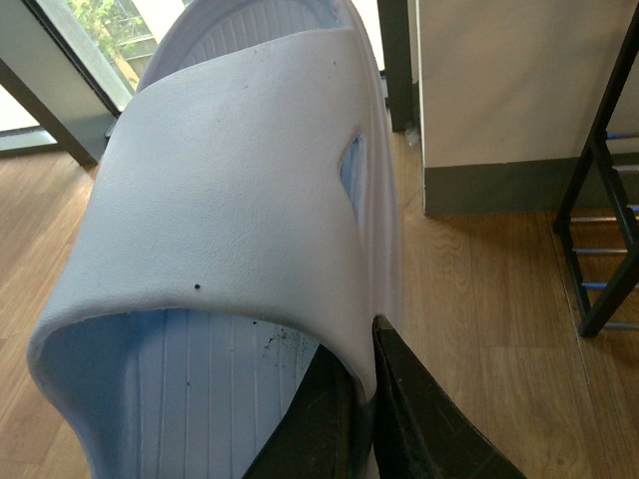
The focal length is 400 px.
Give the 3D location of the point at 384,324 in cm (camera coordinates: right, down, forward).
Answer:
(1.4, 1.7, 8.4)

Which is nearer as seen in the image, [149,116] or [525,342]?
[149,116]

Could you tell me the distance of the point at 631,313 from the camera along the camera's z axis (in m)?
0.571

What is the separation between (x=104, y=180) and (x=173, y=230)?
3.1cm

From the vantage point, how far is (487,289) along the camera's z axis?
2.116 ft

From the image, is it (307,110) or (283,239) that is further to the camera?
(307,110)

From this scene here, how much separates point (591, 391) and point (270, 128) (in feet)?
2.065

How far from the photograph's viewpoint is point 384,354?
78mm

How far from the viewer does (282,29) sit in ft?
0.496

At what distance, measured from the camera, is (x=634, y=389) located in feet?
1.722

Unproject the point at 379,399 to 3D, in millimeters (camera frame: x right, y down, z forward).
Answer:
(11, 28, 71)

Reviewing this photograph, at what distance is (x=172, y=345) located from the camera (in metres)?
0.125

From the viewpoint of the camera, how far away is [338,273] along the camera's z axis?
7.6cm

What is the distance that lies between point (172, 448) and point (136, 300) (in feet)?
0.233

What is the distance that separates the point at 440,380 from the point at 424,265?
0.198m

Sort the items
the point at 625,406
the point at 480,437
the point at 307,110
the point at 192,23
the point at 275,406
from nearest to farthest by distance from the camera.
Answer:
the point at 480,437 < the point at 307,110 < the point at 275,406 < the point at 192,23 < the point at 625,406

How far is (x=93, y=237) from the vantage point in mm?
80

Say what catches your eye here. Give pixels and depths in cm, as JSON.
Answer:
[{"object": "pale-blue slide", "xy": [230, 191], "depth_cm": 7.8}]
